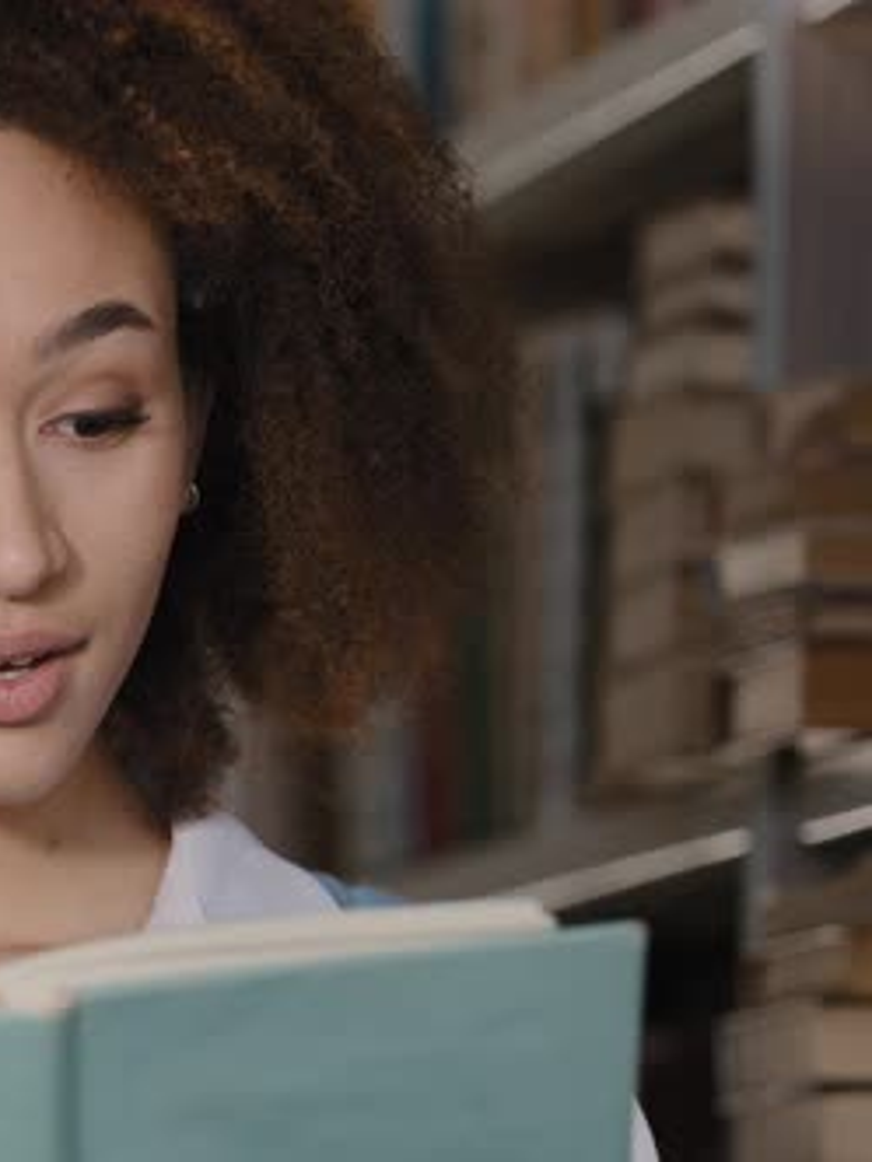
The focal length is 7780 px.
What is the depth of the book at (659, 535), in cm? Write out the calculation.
Endpoints: (607, 547), (722, 508)
Physical size ≈ 4.2 cm
Size in the image = √((722 − 607)² + (547 − 508)²) = 121 px
Depth = focal length × physical size ÷ size in the image = 7780 × 4.2 ÷ 121 = 270.0 cm
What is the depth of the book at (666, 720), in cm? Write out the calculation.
Endpoints: (633, 667), (633, 782)
Physical size ≈ 4.0 cm
Size in the image = 782 − 667 = 115 px
Depth = focal length × physical size ÷ size in the image = 7780 × 4.0 ÷ 115 = 270.6 cm
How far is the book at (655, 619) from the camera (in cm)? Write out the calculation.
Endpoints: (605, 637), (717, 595)
Physical size ≈ 4.1 cm
Size in the image = √((717 − 605)² + (637 − 595)²) = 120 px
Depth = focal length × physical size ÷ size in the image = 7780 × 4.1 ÷ 120 = 265.8 cm
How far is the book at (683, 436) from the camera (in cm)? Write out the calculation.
Endpoints: (609, 447), (757, 426)
Physical size ≈ 5.2 cm
Size in the image = √((757 − 609)² + (447 − 426)²) = 149 px
Depth = focal length × physical size ÷ size in the image = 7780 × 5.2 ÷ 149 = 271.5 cm
